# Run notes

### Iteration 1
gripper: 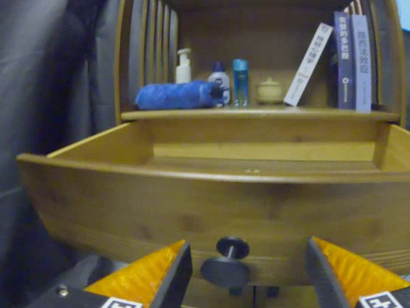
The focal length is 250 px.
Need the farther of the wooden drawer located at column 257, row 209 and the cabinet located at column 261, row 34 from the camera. The cabinet
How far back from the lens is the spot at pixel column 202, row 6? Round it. ~0.64 meters
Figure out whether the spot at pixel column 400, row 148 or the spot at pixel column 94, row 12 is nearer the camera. The spot at pixel column 400, row 148
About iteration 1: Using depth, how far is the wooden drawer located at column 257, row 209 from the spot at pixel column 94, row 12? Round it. ~1.00 meters
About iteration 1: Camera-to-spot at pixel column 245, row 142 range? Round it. ~0.50 meters

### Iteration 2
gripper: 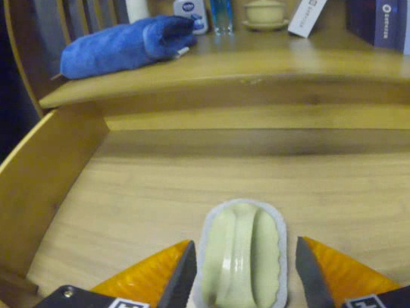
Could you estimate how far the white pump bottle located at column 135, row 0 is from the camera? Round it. ~0.37 meters

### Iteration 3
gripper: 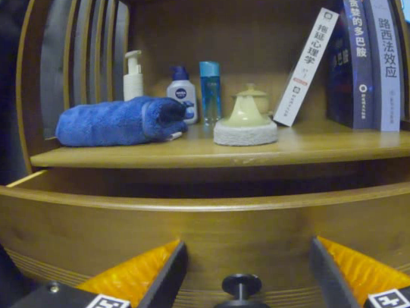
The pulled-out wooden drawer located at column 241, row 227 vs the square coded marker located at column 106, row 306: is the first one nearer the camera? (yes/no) No
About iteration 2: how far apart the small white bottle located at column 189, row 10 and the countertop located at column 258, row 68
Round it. ~0.29 meters

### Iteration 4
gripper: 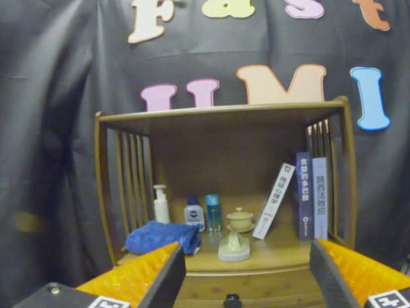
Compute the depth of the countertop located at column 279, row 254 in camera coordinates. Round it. ~0.52 meters
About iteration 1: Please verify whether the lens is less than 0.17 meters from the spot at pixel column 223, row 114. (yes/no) No
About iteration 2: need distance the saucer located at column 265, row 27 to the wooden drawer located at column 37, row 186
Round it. ~0.44 meters
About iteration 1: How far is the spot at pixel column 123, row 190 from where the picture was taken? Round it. ~0.20 meters
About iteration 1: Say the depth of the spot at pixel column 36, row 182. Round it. ~0.24 meters
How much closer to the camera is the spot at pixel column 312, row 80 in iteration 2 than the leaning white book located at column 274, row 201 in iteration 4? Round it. 0.43 meters
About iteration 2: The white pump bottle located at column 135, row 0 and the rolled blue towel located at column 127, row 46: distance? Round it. ~0.23 meters
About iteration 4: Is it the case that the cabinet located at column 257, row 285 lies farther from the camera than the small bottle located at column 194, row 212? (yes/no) No
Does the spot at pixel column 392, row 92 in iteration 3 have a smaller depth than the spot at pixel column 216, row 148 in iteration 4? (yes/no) Yes
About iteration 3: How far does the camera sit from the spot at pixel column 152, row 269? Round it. ~0.11 meters
